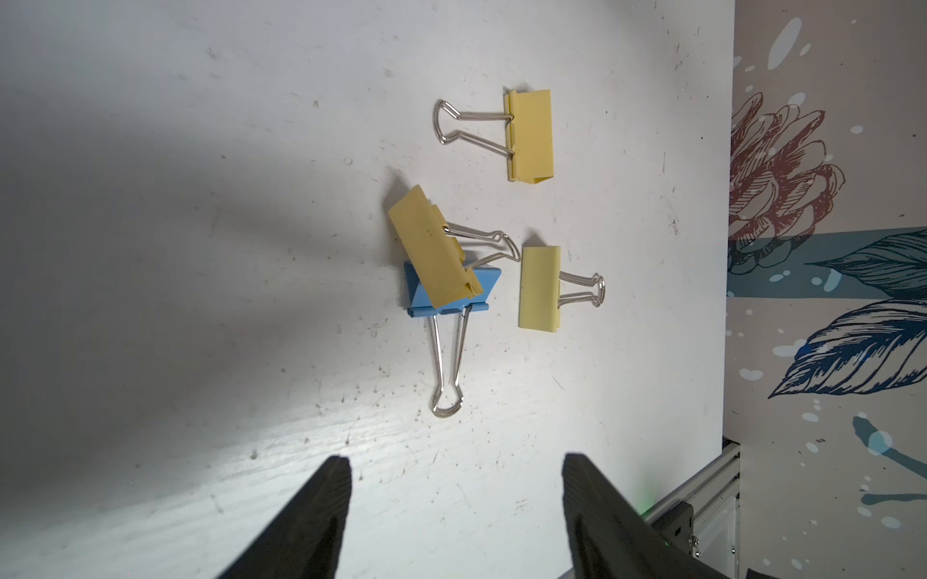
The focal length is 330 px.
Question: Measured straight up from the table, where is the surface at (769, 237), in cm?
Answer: 3.0 centimetres.

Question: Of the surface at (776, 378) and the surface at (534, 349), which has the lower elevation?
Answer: The surface at (534, 349).

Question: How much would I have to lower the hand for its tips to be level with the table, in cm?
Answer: 7.4 centimetres.

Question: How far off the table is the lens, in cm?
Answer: 15.1 centimetres.

